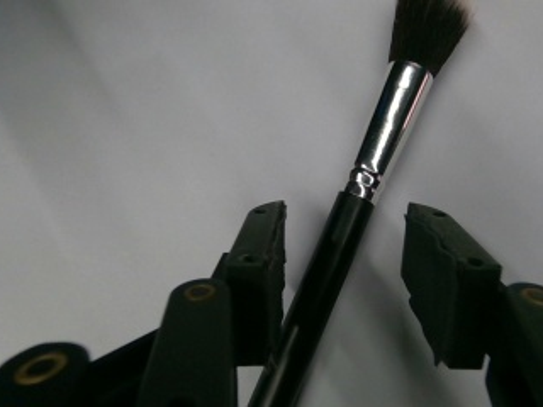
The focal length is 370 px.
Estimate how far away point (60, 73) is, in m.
0.142
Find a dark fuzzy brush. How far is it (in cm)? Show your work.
Position in the image: (430, 21)
Opposite edges: (394, 30), (458, 40)
Size in pixels = √((458 − 394)² + (40 − 30)²) = 65 px
True size ≈ 2.1 cm
Depth = focal length × true size ÷ size in pixels = 370 × 2.1 ÷ 65 = 12.0 cm
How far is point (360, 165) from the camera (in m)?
0.099
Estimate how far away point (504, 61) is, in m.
0.124
